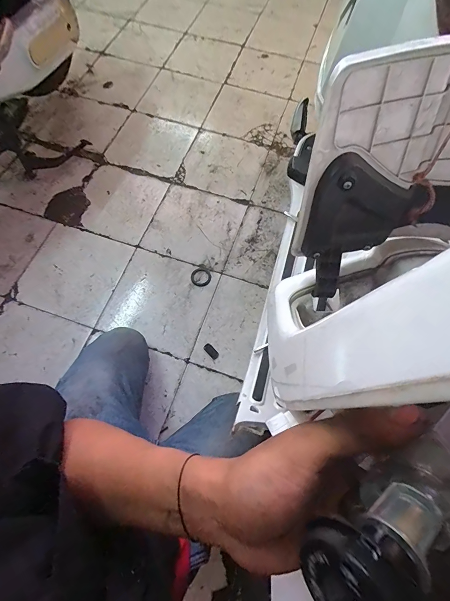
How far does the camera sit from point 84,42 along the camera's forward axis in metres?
1.453

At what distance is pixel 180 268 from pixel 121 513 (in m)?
0.793

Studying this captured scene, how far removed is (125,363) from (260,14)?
187.4cm

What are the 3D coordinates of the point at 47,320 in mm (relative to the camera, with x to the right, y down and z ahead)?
(-526, 59, 900)

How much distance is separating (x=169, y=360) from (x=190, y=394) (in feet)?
0.367

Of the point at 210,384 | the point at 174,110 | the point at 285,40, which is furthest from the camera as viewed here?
the point at 285,40

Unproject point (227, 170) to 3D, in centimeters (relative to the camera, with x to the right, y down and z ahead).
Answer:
(0.8, -49.4, 115.5)

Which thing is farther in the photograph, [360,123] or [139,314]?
[139,314]

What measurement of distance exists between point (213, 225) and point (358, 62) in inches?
32.14

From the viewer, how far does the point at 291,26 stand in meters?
1.538

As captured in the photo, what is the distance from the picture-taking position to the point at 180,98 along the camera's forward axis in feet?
4.162

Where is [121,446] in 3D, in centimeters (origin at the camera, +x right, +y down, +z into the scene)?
(-9.1, 12.7, 26.6)

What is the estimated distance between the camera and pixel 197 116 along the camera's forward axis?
1.255m

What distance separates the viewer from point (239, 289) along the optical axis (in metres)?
0.952

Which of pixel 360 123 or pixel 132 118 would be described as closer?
pixel 360 123

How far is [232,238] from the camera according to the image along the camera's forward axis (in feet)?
3.399

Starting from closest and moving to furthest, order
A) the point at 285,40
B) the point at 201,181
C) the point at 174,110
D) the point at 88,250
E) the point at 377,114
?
the point at 377,114
the point at 88,250
the point at 201,181
the point at 174,110
the point at 285,40

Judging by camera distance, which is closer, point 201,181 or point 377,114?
point 377,114

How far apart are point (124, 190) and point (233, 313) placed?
0.606m

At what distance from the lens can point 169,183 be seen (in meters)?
1.112

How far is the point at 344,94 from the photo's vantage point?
0.870ft

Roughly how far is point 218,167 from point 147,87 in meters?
0.485

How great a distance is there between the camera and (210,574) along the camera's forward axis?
68.7cm
